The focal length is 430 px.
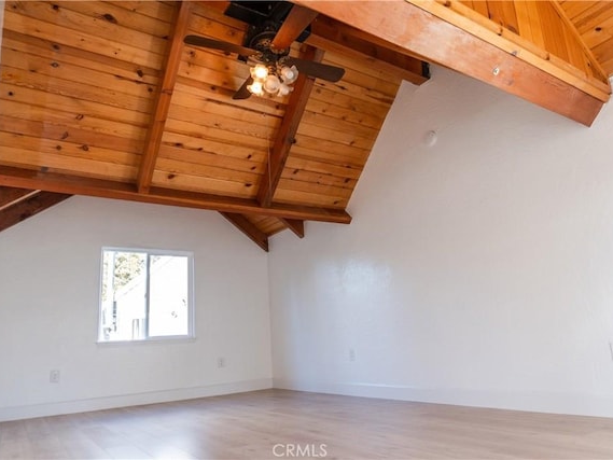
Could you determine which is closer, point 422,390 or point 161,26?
point 161,26

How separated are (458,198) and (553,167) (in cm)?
81

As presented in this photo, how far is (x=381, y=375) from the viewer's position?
4.23 m

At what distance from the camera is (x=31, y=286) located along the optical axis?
456cm

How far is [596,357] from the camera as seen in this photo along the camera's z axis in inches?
107

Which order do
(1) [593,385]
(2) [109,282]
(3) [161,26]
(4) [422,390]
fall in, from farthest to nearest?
1. (2) [109,282]
2. (4) [422,390]
3. (3) [161,26]
4. (1) [593,385]

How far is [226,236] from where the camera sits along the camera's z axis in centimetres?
594

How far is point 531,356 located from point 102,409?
4.15 metres

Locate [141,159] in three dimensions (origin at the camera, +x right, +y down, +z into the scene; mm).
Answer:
(-1455, -619, 3827)

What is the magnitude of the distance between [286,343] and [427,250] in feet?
8.39

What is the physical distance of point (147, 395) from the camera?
4912 mm

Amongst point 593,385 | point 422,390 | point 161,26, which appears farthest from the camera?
point 422,390

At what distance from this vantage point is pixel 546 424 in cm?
260

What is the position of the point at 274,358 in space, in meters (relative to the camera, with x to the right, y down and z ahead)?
(-0.44, 1.74, 5.84)

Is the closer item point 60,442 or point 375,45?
point 60,442

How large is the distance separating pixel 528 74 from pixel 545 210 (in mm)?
1151

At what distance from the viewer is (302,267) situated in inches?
216

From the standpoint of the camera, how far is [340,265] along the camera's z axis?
16.1 ft

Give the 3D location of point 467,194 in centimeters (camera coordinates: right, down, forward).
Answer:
(138, -30, 364)

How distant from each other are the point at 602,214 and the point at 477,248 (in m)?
0.94

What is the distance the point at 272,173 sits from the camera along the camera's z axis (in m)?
4.40

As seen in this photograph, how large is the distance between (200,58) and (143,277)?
9.40 feet

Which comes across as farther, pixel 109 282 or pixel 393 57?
pixel 109 282
